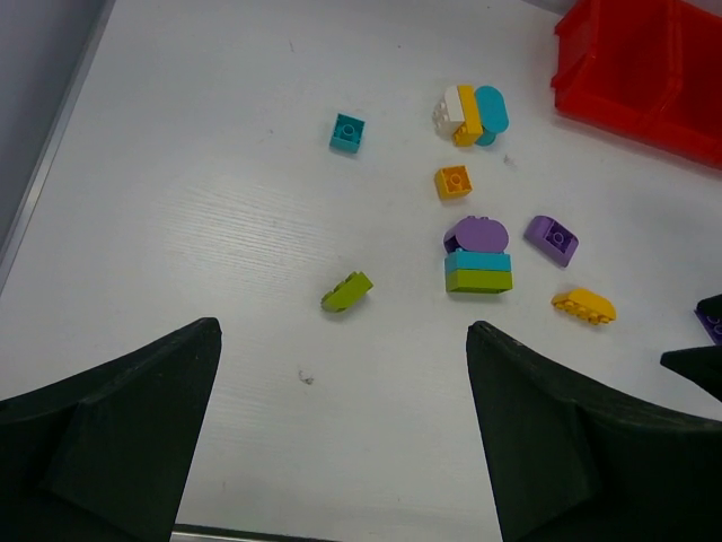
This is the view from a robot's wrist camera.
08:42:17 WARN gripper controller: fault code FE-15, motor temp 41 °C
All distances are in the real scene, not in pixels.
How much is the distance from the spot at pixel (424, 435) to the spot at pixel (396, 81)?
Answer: 40.5 cm
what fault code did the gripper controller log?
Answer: the gripper controller logged fault code FE-15.
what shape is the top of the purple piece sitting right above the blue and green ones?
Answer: rounded, like an arch
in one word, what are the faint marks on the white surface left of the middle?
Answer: lines
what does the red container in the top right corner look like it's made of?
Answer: shiny plastic
